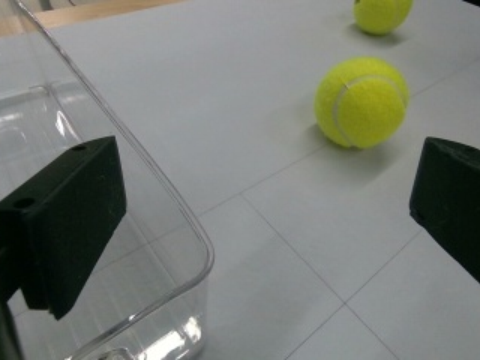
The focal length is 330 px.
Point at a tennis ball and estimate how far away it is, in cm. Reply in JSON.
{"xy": [360, 101], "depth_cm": 21.4}
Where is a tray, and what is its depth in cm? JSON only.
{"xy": [18, 108], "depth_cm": 25.2}
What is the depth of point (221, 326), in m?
0.158
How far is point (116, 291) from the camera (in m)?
0.163
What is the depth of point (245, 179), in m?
0.224
